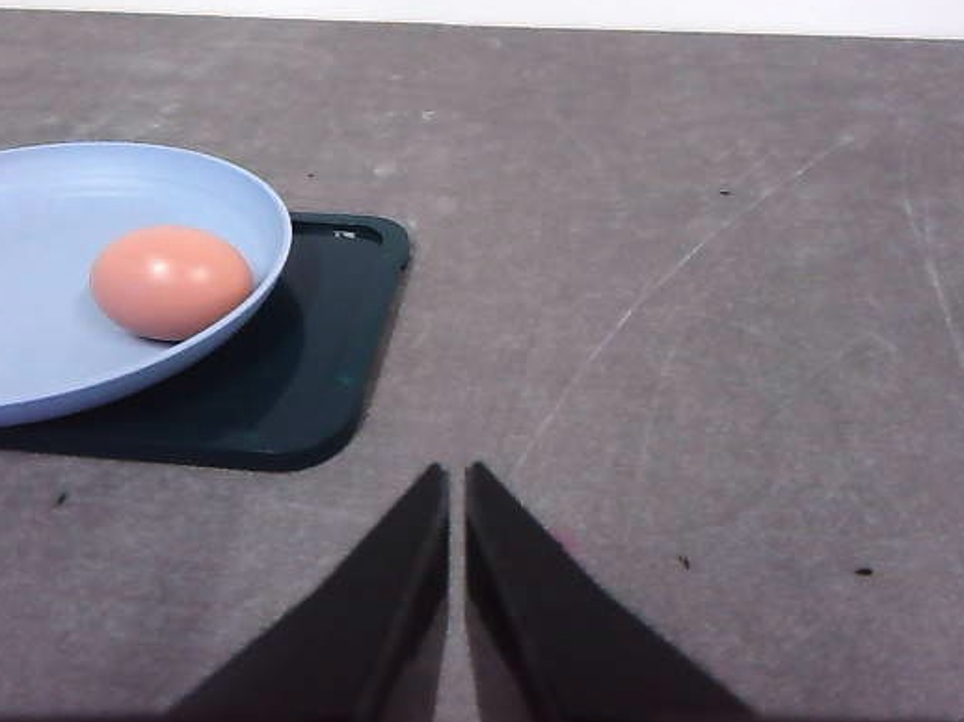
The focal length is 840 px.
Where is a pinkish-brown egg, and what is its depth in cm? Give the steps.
Location: (166, 283)
Opposite edges: (111, 317), (224, 242)
Span in pixels = sqrt((224 - 111)**2 + (317 - 242)**2) = 136 px
Actual span ~ 4.9 cm
Distance from the camera = focal length * actual span / span in pixels = 840 * 4.9 / 136 = 30.3 cm
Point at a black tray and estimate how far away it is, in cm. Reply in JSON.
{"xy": [274, 401], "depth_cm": 30.3}
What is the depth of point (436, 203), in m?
0.441
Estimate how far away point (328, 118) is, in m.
0.534
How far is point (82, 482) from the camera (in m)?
0.277
